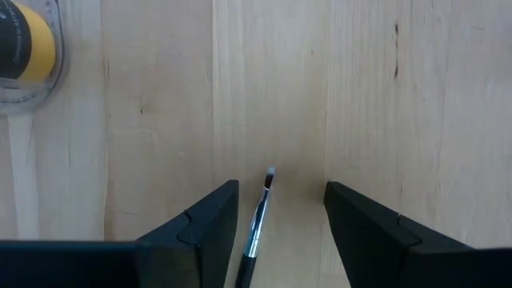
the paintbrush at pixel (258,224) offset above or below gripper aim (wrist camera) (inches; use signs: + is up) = -0.6
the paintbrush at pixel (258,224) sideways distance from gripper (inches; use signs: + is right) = -0.4
